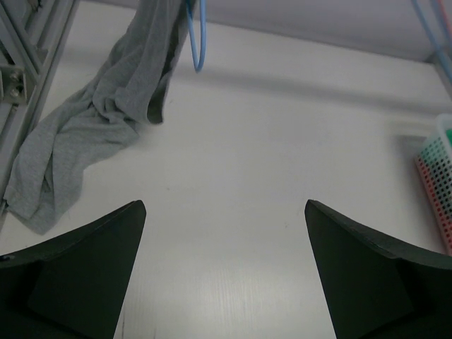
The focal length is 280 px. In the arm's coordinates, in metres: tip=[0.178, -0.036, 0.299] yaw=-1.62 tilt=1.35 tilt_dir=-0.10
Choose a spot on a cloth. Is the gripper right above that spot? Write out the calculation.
Cloth: at (96, 123)
Going straight down, the gripper lands at: (186, 272)
Gap right in the picture: about -0.159 m
Gap up in the picture: about 0.213 m
Picture right, in the arm's axes = (cos(yaw), sin(yaw)) = (cos(-1.62), sin(-1.62)) = (-0.049, -0.999)
Picture up, in the arm's axes = (-sin(yaw), cos(yaw)) = (0.999, -0.049)
Move = gap right * picture right + gap up * picture up = -0.159 * (-0.049, -0.999) + 0.213 * (0.999, -0.049) = (0.221, 0.148) m
Goal = tip + move = (0.178, -0.036) + (0.221, 0.148) = (0.399, 0.112) m
Length of the move = sqrt(0.221^2 + 0.148^2) = 0.266 m
Lined up (within 0.02 m)? 0.266 >= 0.02, so no
